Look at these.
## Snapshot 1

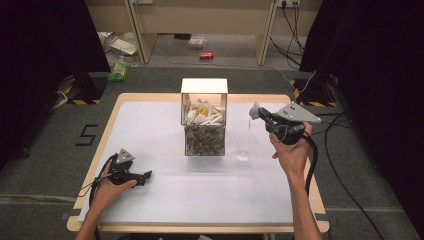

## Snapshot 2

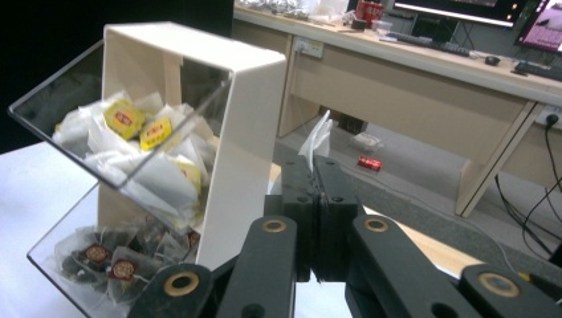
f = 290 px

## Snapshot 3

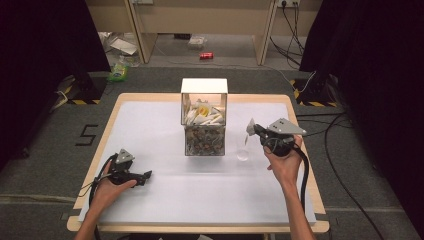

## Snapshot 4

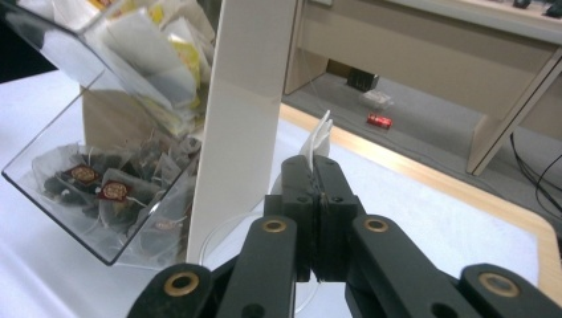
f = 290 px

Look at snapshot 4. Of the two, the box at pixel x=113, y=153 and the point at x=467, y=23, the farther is the point at x=467, y=23.
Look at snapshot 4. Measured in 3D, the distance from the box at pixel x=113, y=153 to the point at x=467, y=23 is 1.420 m.
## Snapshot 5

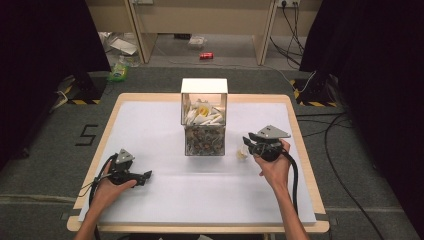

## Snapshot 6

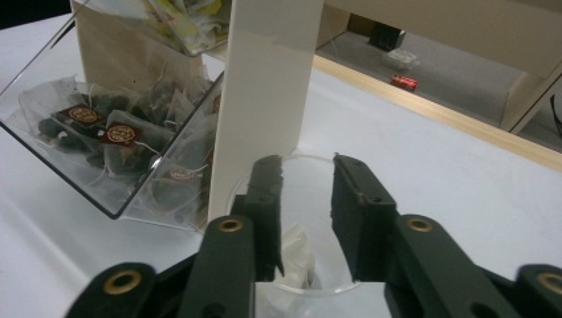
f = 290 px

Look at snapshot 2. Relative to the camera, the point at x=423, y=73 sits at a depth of 1.331 m.
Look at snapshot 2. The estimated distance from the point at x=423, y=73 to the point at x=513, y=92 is 0.355 m.
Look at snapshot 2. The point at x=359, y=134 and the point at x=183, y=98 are 1.894 m apart.
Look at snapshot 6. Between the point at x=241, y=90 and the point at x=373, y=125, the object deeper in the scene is the point at x=373, y=125.
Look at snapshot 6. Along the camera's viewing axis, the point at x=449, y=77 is 1.761 m out.
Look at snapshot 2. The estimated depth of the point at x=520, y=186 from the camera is 1.870 m.
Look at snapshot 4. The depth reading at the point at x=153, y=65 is 0.145 m.
